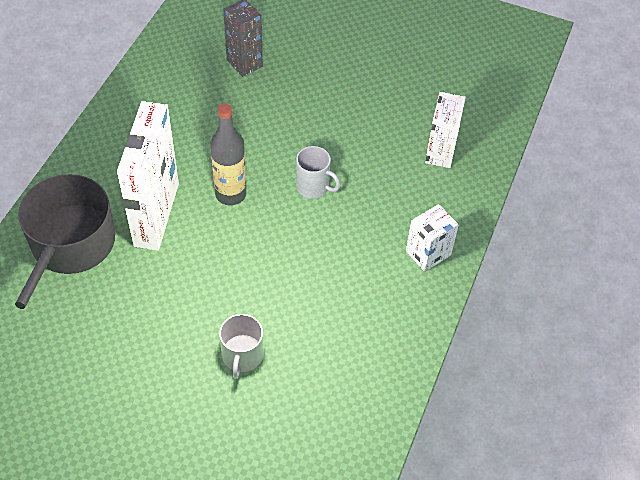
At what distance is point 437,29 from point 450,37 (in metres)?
0.045

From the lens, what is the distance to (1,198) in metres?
3.196

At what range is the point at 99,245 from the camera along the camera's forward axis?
7.279 feet

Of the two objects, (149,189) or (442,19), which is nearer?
(149,189)

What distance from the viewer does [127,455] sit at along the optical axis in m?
2.008

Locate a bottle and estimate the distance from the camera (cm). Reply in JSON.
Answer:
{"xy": [228, 160], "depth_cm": 223.0}

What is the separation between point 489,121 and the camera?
8.349 feet

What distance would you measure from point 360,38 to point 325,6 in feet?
0.509

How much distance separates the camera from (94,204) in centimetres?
233.4

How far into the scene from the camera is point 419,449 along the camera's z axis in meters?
2.753

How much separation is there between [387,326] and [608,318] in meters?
1.092

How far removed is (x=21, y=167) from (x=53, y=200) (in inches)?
40.65

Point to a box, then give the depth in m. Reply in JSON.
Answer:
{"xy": [445, 129], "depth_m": 2.344}

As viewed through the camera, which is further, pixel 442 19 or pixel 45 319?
pixel 442 19

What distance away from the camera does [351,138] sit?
8.198ft

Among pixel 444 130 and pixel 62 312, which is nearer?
pixel 62 312

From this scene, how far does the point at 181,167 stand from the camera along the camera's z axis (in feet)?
7.974

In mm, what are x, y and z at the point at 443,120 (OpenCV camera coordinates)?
(289, -280, 2324)

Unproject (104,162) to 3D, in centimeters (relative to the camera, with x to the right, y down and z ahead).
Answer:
(-52.9, -19.0, 243.2)
